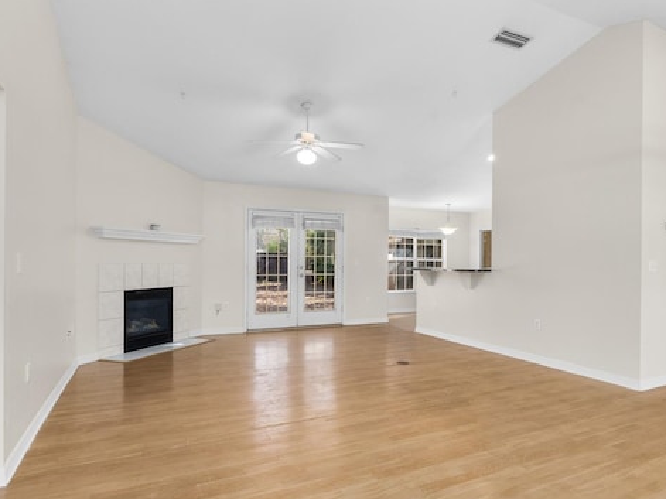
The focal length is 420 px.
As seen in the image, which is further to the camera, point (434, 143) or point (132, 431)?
point (434, 143)

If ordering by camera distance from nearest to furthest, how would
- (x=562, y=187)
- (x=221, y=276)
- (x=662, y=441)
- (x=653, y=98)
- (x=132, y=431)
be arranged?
1. (x=662, y=441)
2. (x=132, y=431)
3. (x=653, y=98)
4. (x=562, y=187)
5. (x=221, y=276)

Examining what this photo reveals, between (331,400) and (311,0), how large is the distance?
326 centimetres

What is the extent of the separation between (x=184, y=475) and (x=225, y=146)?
456 centimetres

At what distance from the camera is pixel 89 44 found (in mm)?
3971

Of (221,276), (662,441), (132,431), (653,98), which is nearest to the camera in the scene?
(662,441)

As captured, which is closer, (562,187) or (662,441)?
(662,441)

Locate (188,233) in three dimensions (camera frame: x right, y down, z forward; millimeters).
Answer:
(-2141, -220, 6694)

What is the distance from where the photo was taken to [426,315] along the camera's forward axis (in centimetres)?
687

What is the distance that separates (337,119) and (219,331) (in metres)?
3.99

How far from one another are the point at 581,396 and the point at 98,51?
5.19m

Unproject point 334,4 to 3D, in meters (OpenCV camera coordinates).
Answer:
(0.03, -1.99, 3.57)

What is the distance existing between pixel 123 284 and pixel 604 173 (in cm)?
565

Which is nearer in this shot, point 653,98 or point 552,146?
point 653,98

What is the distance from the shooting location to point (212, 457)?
2547mm

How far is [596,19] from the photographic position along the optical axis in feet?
12.6

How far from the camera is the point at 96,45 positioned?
3.99 metres

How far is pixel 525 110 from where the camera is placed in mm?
4951

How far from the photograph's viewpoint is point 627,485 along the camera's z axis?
199 centimetres

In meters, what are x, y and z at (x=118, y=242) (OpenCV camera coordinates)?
(-2.62, -0.07, 5.57)

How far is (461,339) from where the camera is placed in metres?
5.91

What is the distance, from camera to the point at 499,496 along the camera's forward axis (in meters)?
1.96

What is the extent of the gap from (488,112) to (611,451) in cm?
434
